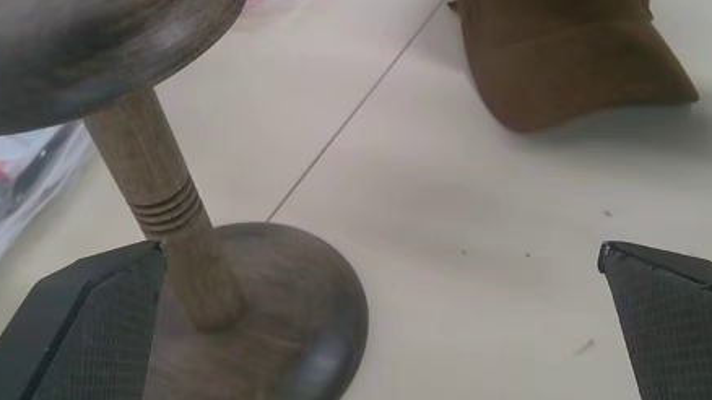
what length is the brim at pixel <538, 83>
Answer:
5 in
